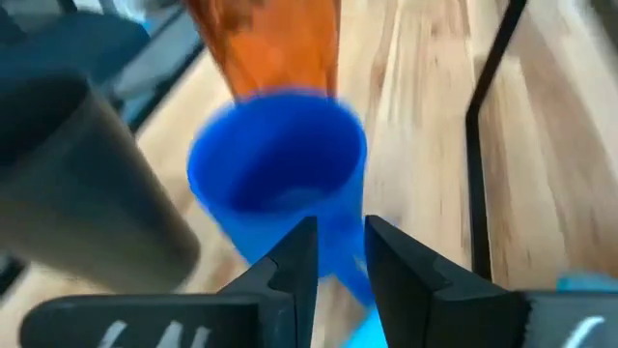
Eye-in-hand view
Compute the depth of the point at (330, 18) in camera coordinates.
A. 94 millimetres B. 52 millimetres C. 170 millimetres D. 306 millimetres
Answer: C
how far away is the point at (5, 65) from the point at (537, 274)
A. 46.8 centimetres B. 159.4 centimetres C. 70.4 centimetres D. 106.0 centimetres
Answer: B
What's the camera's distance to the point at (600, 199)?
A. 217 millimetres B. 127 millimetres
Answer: A
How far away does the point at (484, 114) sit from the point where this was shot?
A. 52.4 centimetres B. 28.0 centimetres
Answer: B
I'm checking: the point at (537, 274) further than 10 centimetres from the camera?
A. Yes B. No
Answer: A
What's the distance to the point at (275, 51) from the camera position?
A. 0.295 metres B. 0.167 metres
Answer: B
